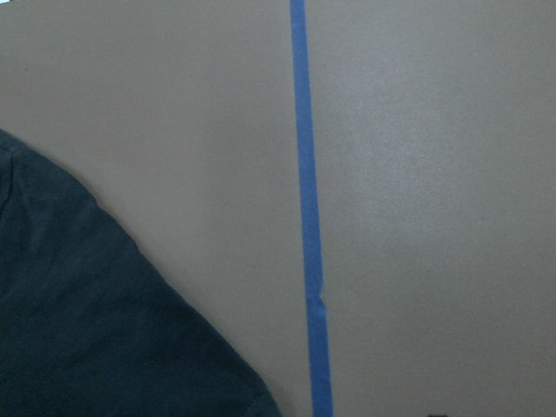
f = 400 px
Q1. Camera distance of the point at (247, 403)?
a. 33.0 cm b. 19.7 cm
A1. b

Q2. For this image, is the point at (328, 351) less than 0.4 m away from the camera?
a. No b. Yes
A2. b

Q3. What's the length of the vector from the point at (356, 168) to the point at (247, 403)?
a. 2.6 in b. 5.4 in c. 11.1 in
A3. b

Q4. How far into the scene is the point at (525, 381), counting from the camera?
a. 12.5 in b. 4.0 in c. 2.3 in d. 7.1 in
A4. d

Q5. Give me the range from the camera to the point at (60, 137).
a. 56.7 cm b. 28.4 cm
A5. b

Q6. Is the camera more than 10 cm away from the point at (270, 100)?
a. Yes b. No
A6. a

